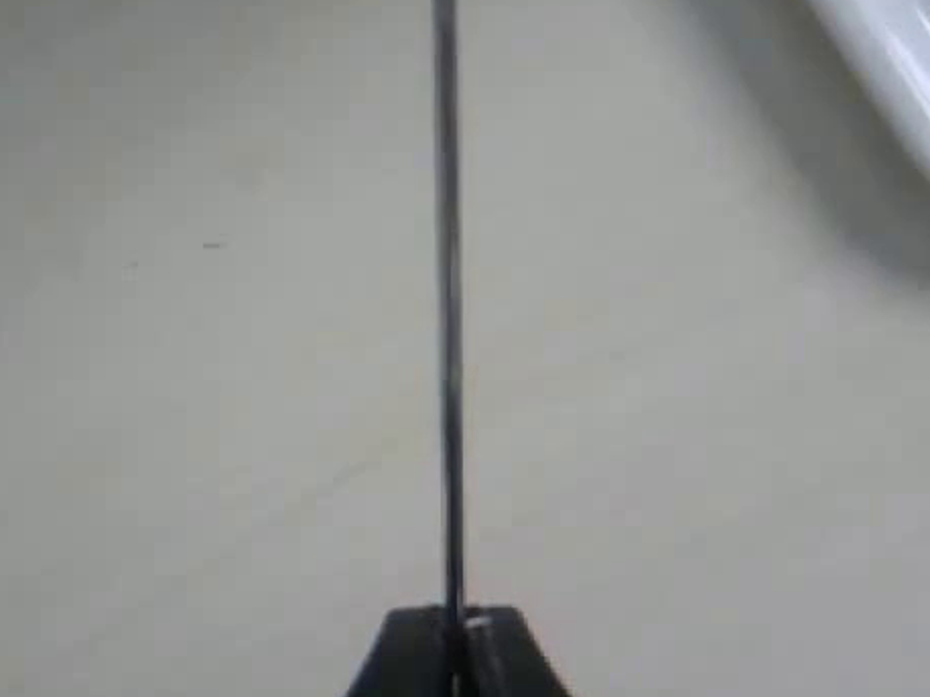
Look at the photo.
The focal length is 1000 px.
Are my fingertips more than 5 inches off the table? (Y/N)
N.
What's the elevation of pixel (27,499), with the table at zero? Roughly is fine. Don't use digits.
Zero inches.
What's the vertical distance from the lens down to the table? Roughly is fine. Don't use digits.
Eight inches.
